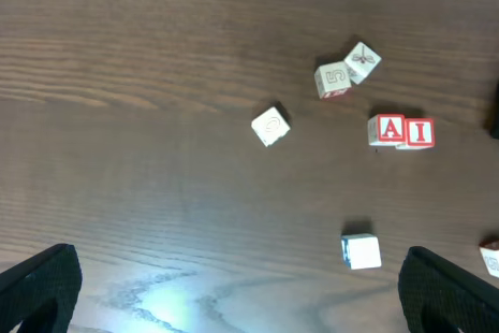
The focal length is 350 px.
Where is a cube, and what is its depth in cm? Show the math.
Position in the image: (270, 127)
Edges: (257, 135), (283, 117)
Apparent size = sqrt((283 - 257)^2 + (135 - 117)^2) = 32 px
Actual size: about 3.3 cm
Depth = focal length * actual size / apparent size = 350 * 3.3 / 32 = 36.1 cm
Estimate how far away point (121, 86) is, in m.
0.417
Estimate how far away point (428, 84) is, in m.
0.408
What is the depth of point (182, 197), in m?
0.397
